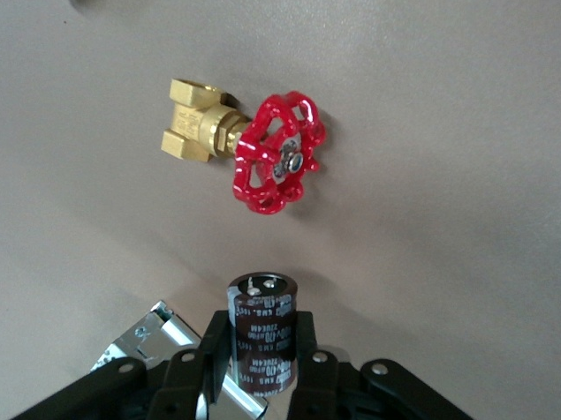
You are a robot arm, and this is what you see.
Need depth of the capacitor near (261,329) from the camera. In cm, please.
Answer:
Looks like 13.7 cm.
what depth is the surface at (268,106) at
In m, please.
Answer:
About 0.122 m from the camera.
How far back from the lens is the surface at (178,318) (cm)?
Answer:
That's 21.9 cm.
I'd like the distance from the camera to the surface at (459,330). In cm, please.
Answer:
The surface at (459,330) sits about 16.6 cm away.
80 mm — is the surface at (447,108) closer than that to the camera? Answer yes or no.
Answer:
no
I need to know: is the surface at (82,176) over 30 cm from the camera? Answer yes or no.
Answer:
no
